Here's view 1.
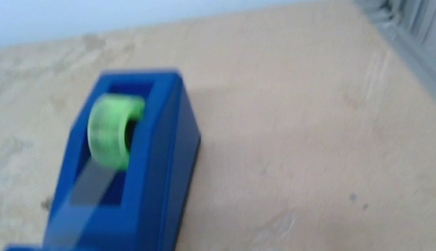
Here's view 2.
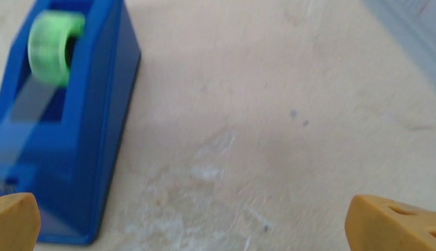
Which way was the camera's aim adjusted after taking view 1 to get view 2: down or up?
Down.
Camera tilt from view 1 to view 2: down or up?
Down.
